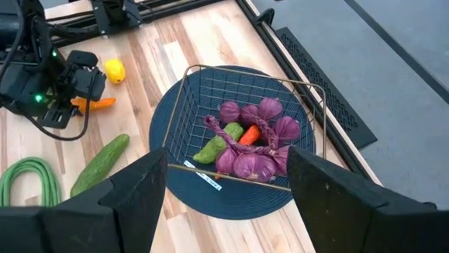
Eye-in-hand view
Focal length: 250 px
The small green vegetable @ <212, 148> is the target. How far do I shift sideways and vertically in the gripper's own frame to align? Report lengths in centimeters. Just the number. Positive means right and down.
0.7, 19.3
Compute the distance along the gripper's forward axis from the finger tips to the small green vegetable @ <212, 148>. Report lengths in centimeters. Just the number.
36.8
